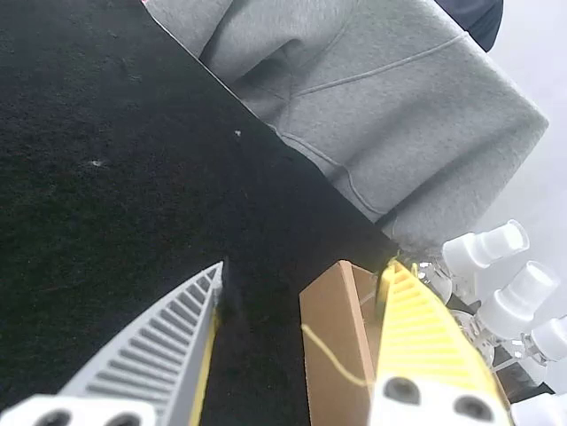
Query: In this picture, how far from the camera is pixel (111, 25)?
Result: Approximately 16.2 inches
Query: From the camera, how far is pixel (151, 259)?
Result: Approximately 10.2 inches
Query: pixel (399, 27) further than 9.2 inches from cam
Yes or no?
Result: Yes
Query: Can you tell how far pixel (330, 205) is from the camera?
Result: Approximately 17.6 inches
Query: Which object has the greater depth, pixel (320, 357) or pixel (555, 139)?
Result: Pixel (555, 139)
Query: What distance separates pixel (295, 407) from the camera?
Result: Approximately 9.9 inches
